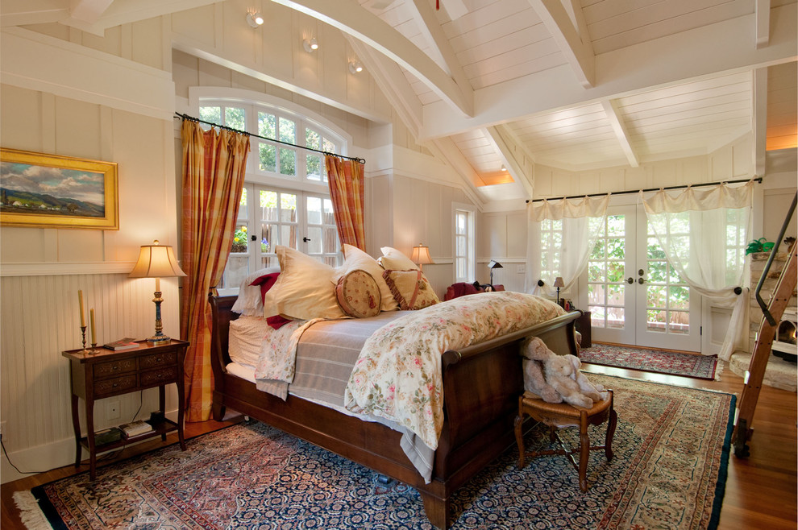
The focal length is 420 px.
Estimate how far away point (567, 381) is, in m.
2.268
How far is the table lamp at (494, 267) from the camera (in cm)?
600.8
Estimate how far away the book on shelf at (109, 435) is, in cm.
259.3
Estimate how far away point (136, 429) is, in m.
2.650
